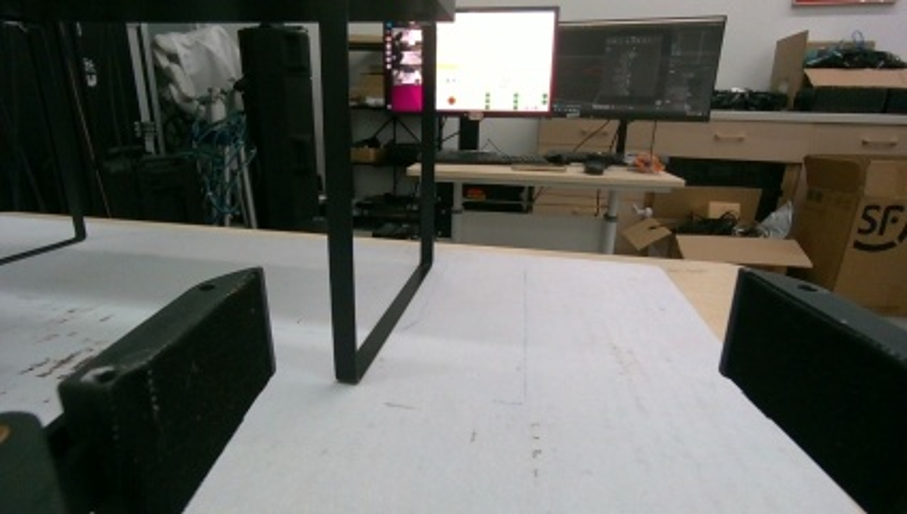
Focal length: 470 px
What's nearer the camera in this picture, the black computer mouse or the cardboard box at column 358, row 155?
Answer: The black computer mouse is nearer.
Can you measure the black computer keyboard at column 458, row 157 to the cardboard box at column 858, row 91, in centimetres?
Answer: Just about 205.3 cm.
